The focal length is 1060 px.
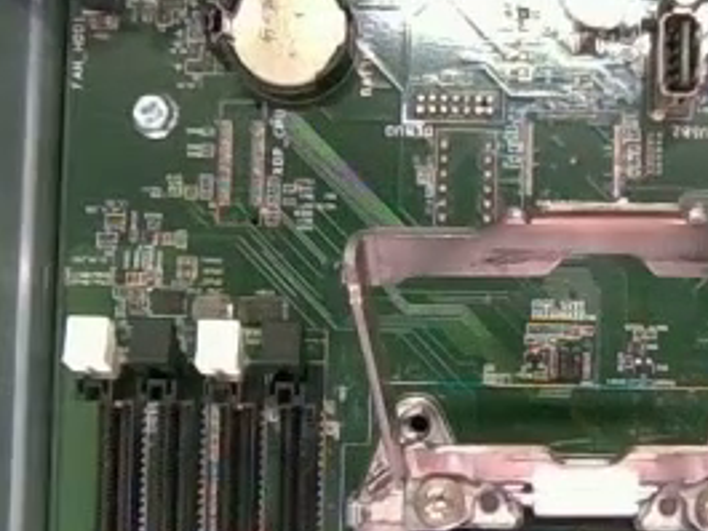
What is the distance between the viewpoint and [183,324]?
17.4 cm

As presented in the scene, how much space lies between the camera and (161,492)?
18.4cm

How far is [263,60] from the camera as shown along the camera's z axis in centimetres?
18.5

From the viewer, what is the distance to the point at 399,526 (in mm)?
177

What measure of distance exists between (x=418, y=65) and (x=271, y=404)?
6.4 centimetres

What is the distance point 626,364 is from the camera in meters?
0.18

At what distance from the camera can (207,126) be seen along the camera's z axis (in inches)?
7.54

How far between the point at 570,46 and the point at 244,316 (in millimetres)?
73

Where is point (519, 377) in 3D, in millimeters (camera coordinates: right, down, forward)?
(28, 19, 179)

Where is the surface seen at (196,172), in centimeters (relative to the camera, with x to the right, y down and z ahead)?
(-2.6, -1.6, 19.1)

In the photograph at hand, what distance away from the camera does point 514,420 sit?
0.18m

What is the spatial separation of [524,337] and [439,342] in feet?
0.05

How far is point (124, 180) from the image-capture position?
193 millimetres

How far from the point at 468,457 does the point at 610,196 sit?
51mm
